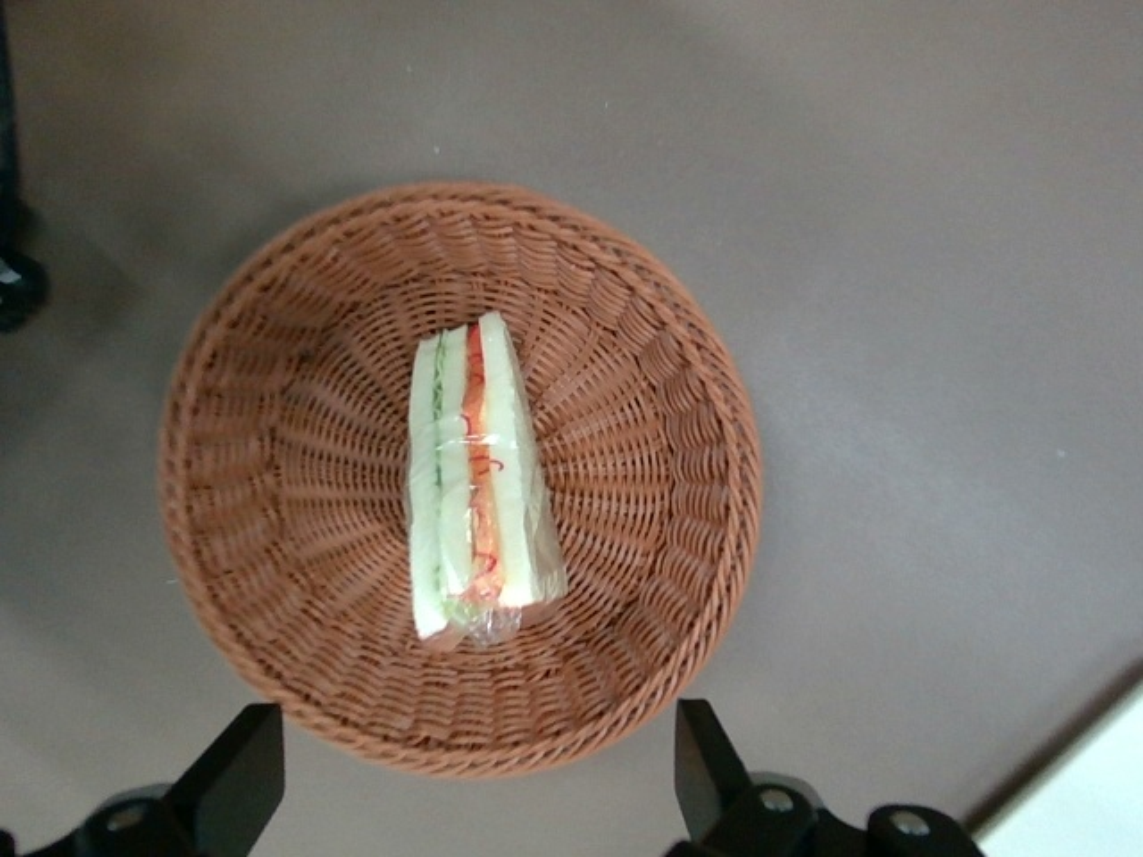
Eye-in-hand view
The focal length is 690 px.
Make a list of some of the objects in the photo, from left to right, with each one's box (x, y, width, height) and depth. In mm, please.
1. brown wicker basket: [161, 184, 600, 593]; 375 mm
2. wrapped sandwich: [409, 312, 159, 338]; 266 mm

